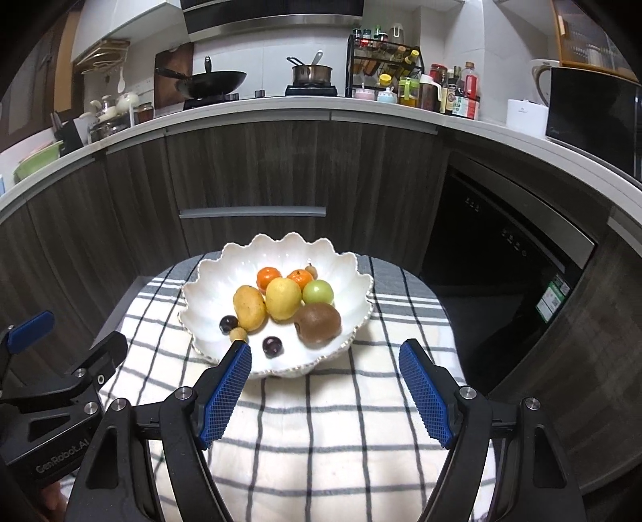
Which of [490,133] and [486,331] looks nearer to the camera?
[490,133]

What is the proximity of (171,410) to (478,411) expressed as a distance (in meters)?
0.102

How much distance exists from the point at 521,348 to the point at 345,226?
69.7 centimetres

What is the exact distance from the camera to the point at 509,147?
0.379m

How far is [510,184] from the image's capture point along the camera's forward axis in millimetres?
402

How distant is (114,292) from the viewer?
0.843 meters

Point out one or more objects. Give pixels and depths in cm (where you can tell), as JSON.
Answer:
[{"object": "green fruit", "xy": [317, 292], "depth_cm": 36.4}, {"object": "white scalloped bowl", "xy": [277, 249], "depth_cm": 44.9}, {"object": "mango", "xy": [249, 308], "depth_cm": 34.5}, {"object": "kiwi", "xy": [317, 323], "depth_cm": 31.6}, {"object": "checked cloth", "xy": [329, 433], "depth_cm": 24.5}, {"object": "small brown fruit", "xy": [238, 334]}]

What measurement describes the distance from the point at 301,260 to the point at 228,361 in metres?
0.358

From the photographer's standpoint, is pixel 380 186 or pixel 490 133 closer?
pixel 490 133

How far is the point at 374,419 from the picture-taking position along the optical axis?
25.8 cm

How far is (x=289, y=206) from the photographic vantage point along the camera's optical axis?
0.843 m

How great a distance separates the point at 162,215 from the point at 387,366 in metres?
0.984

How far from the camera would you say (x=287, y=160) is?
0.737 metres

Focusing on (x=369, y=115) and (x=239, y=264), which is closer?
(x=239, y=264)

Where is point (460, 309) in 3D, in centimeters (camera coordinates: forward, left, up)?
(66.4, -40.6, -9.9)

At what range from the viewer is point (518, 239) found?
396 millimetres

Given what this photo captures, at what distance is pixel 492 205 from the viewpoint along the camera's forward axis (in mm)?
481

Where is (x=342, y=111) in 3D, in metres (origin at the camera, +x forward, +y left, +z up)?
(0.632, -0.054, 0.503)
